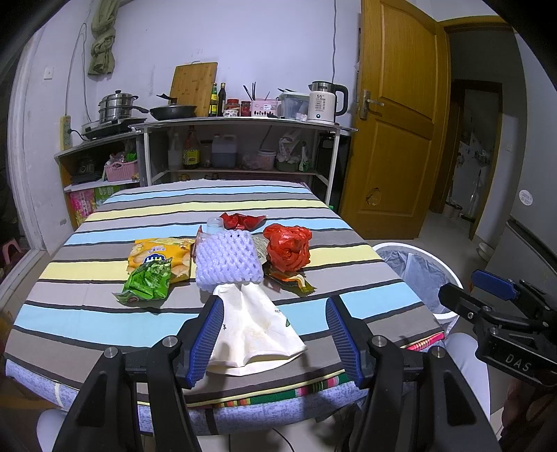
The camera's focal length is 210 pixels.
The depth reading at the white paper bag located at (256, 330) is 7.1 in.
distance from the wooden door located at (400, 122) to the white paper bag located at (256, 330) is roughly 55.6 in
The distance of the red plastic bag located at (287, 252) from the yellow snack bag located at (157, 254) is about 6.9 in.
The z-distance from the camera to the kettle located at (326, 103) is 34.1 in.
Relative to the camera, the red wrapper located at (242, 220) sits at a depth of 14.2 in.
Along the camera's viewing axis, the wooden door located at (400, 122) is 39.5 in out.
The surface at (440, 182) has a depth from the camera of 83.3 in.
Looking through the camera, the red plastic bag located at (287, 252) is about 8.8 in away.
